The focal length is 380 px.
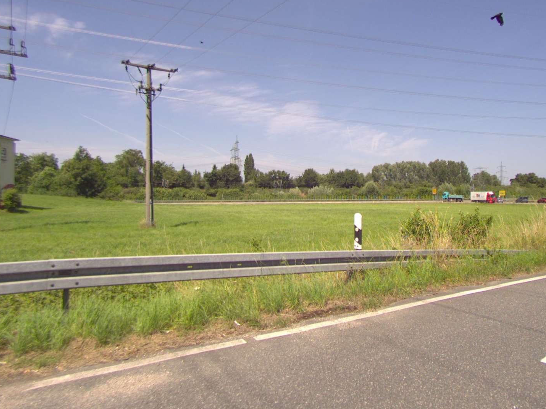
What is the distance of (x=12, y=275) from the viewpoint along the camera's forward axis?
14467mm

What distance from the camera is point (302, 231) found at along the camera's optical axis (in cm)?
2817

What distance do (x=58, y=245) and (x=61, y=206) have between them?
61753 millimetres

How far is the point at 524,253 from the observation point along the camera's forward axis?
24.8 feet

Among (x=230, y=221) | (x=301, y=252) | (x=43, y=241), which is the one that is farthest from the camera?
(x=230, y=221)

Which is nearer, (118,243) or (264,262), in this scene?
(264,262)

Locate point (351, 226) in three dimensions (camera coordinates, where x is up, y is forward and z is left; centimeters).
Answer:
(-177, 3154, -656)

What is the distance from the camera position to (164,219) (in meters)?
43.8

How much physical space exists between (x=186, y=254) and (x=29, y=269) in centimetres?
602

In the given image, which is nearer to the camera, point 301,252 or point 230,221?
point 301,252

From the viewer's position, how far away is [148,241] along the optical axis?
22.5m

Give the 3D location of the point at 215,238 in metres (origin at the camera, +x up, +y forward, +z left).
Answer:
(-1.98, 24.15, 3.52)

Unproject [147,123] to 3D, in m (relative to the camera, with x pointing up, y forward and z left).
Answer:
(6.80, 33.73, 10.78)

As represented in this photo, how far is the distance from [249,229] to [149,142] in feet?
37.5

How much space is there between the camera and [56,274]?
46.7 ft

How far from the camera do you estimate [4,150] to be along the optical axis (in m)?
59.0

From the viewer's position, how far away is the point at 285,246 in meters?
21.2

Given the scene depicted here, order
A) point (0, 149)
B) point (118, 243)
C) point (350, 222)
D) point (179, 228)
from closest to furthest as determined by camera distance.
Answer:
point (118, 243), point (179, 228), point (350, 222), point (0, 149)

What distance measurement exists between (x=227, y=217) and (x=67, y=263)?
27.7 meters

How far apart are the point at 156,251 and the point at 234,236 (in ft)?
22.0

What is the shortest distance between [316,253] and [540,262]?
40.3 ft

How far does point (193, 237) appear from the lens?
24.7 metres

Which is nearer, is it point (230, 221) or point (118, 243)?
point (118, 243)
